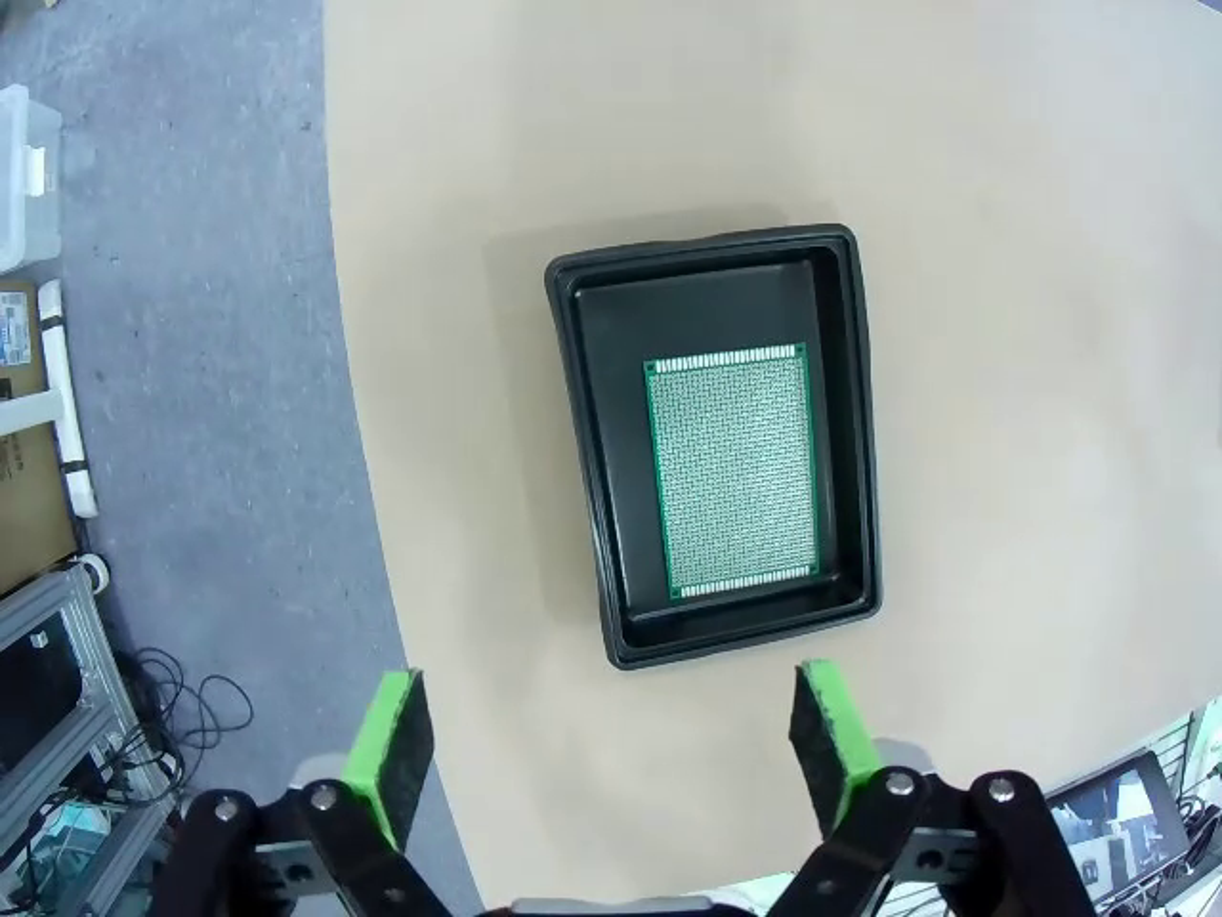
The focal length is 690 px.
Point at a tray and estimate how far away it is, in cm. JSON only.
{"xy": [594, 459], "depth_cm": 29.2}
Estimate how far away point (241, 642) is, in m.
1.233
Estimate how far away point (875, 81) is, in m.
0.292
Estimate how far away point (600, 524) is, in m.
0.298
